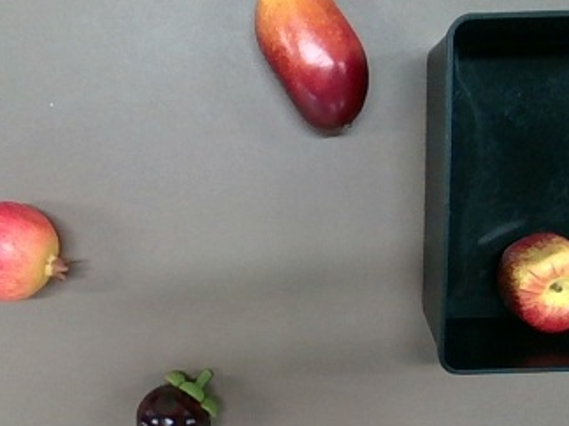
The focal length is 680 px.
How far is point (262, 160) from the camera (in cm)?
54.4
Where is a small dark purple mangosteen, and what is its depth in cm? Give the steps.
Pixel: (176, 414)
Edge pixels: (136, 411), (215, 411)
Size in pixels = 215 − 136 = 79 px
Physical size ≈ 6.4 cm
Distance = focal length × physical size ÷ size in pixels = 680 × 6.4 ÷ 79 = 55.1 cm
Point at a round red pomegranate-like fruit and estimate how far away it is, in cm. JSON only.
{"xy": [7, 251], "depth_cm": 50.2}
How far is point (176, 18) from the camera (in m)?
0.520
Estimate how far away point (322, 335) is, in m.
0.577
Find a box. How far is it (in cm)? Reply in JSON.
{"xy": [473, 183], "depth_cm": 54.6}
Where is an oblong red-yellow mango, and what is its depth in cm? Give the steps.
Pixel: (311, 46)
Edge pixels: (274, 71), (350, 23)
Size in pixels = √((350 − 274)² + (71 − 23)²) = 90 px
Physical size ≈ 6.3 cm
Distance = focal length × physical size ÷ size in pixels = 680 × 6.3 ÷ 90 = 47.6 cm
